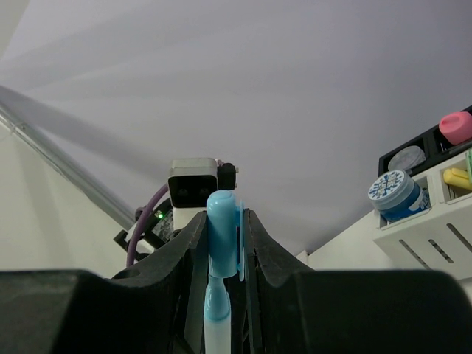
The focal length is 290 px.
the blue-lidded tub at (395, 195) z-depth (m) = 0.390
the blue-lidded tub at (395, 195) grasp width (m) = 0.072
